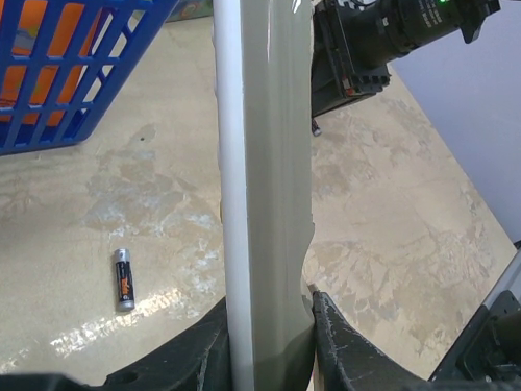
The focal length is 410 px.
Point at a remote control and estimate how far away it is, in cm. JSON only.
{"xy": [262, 166], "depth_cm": 8.8}
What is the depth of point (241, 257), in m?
0.092
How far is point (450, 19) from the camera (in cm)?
35.0
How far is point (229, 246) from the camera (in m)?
0.093
